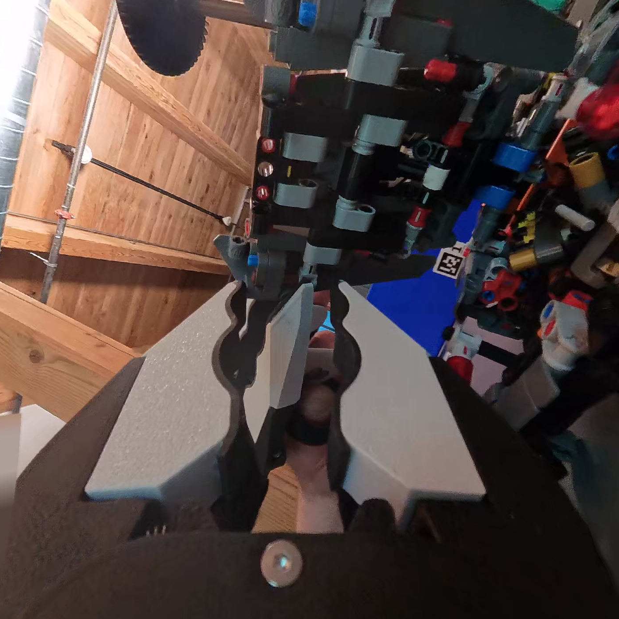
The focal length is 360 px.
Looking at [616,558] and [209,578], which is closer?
[209,578]

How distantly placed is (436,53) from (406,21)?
0.013 metres

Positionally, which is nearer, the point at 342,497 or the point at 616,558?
the point at 616,558

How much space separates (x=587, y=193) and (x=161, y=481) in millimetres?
140

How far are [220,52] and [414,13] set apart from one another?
4435 mm

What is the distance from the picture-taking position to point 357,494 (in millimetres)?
73

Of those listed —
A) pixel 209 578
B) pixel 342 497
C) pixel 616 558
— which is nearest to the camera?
pixel 209 578

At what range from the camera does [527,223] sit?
5.89 inches

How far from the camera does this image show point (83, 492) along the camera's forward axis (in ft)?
0.192

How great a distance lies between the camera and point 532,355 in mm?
111

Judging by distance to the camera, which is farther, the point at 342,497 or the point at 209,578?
the point at 342,497

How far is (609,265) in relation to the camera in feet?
0.347

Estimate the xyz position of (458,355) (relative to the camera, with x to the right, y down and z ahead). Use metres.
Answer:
(0.054, 0.017, 0.135)

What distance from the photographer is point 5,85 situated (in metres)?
1.380

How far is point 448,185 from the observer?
0.502 ft

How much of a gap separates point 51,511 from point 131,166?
3.660 metres

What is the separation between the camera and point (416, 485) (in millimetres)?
64

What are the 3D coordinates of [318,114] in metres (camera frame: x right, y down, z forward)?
(0.002, -0.058, 0.108)

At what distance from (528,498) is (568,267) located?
0.093m

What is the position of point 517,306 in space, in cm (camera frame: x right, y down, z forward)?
(8.4, -0.1, 15.2)

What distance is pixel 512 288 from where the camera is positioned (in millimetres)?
152

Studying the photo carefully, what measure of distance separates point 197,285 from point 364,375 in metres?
5.014

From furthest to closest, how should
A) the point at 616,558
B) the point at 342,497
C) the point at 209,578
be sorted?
the point at 342,497 > the point at 616,558 > the point at 209,578
